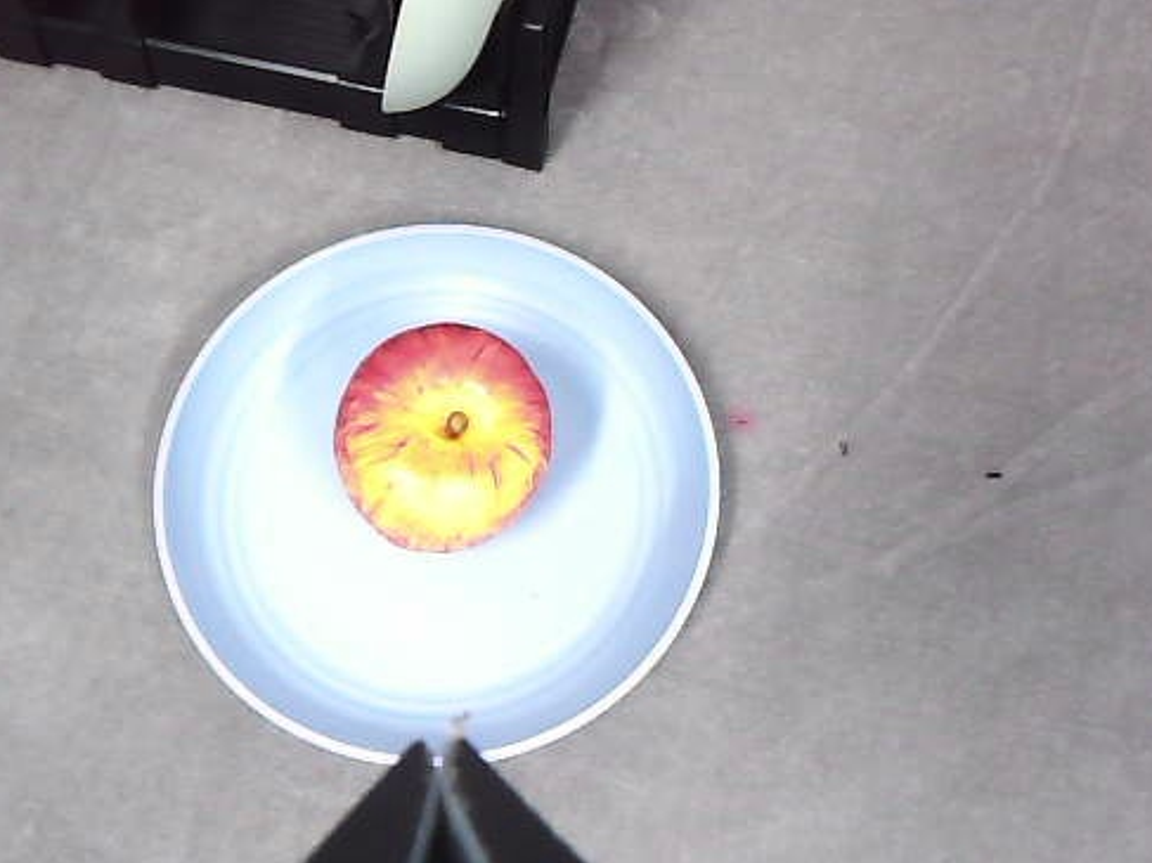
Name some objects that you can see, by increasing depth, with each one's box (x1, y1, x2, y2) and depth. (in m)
- red and yellow apple: [334, 324, 554, 551], 0.334 m
- light blue plate: [154, 225, 719, 761], 0.388 m

